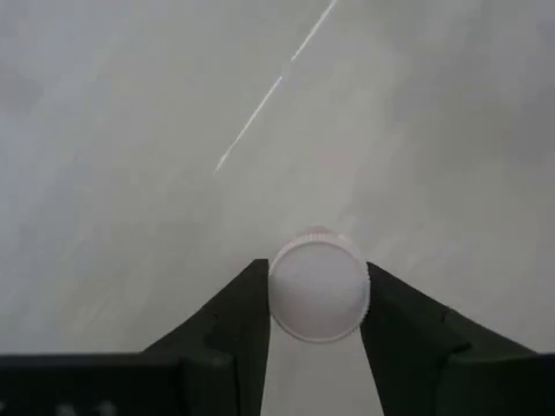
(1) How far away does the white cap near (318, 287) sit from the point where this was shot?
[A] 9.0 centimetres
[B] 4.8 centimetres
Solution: A
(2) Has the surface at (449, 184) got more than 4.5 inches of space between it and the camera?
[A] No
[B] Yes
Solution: B
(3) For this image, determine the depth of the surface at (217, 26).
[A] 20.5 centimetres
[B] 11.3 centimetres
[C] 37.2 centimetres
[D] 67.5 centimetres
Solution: A
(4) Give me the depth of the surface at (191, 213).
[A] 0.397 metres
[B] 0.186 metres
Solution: B
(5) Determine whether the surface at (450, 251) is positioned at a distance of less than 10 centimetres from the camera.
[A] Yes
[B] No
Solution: B
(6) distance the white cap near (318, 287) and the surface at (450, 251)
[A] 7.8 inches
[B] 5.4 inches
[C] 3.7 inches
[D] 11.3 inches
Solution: B
